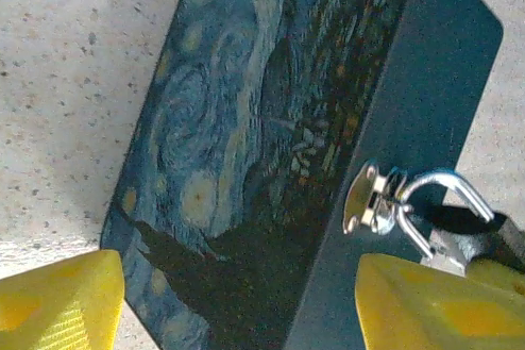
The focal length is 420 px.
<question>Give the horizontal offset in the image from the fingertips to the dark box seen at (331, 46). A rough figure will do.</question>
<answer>3 cm right</answer>
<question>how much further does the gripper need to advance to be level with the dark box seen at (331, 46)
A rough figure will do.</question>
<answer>About 6 cm</answer>
